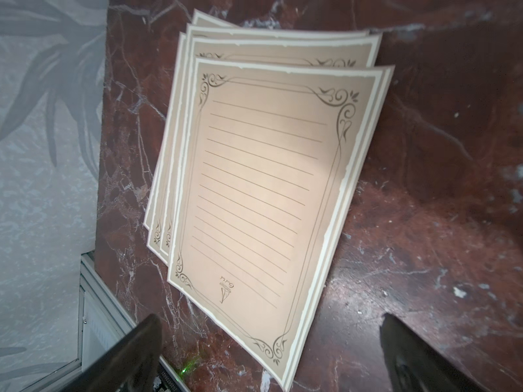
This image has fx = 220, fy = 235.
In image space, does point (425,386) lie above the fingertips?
no
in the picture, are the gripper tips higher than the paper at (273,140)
no
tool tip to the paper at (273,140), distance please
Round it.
14cm
